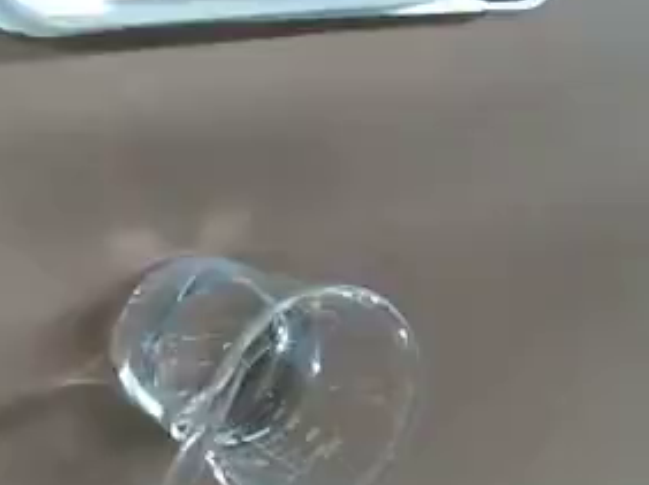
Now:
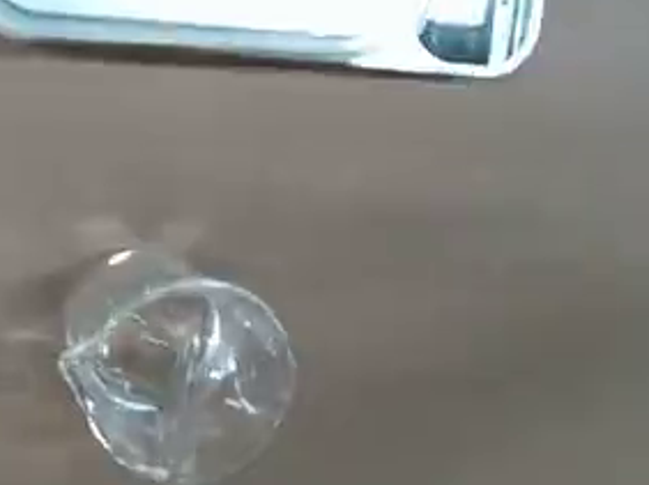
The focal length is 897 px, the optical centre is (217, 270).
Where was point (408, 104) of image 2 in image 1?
[441, 52]
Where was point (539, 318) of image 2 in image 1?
[588, 257]
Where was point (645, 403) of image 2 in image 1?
out of view
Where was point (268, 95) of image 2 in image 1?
[300, 64]
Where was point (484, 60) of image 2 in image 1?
out of view
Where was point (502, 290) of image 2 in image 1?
[551, 235]
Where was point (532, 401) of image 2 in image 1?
[591, 343]
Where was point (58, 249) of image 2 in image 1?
[101, 274]
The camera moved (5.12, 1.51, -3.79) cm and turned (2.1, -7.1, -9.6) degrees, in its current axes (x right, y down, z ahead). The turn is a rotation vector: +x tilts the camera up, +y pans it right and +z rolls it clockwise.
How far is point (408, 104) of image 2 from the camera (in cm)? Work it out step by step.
In image 1: (441, 52)
Lens distortion: small
Corrected for the turn = (441, 52) rotated by (-2.1, 7.1, 9.6) degrees = (593, 129)
Disparity in x = 593 − 408 = 185 px
Pixels from centre = 593 − 217 = 376 px
Depth = (focal length × move right − pixels from centre × move ahead) ÷ disparity = (897 × 5.12 − 376 × (-3.79)) ÷ 185 = (4592.64 − (-1425.04)) ÷ 185 = 6017.68 ÷ 185 = 32.5 cm
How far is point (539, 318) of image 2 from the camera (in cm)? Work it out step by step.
In image 1: (588, 257)
Lens distortion: small
Corrected for the turn = (588, 257) rotated by (-2.1, 7.1, 9.6) degrees = (720, 366)
Disparity in x = 720 − 539 = 181 px
Pixels from centre = 720 − 217 = 503 px
Depth = (focal length × move right − pixels from centre × move ahead) ÷ disparity = (897 × 5.12 − 503 × (-3.79)) ÷ 181 = (4592.64 − (-1906.37)) ÷ 181 = 6499.01 ÷ 181 = 35.9 cm
